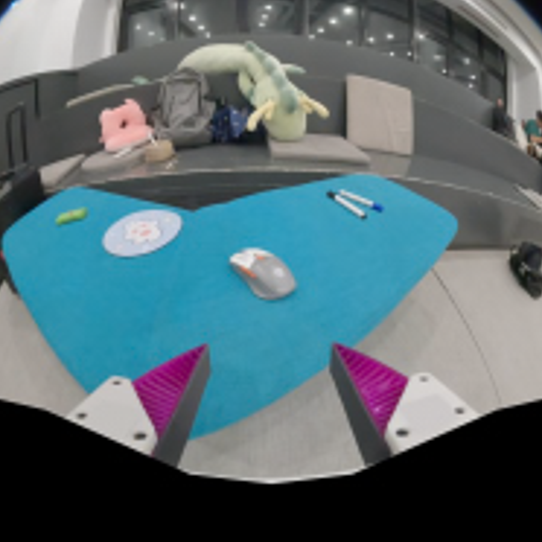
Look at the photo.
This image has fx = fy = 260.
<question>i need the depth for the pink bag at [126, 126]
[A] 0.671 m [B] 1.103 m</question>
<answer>[B]</answer>
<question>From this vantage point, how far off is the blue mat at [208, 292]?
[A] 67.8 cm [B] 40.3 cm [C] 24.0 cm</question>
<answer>[B]</answer>
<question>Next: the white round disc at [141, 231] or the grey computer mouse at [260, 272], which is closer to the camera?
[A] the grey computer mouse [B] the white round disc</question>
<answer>[A]</answer>
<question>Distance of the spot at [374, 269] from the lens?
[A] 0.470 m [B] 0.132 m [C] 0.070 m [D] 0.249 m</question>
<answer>[A]</answer>
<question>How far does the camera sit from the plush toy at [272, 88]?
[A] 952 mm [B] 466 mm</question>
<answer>[A]</answer>
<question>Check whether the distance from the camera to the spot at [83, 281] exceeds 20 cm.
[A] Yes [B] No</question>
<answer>[A]</answer>
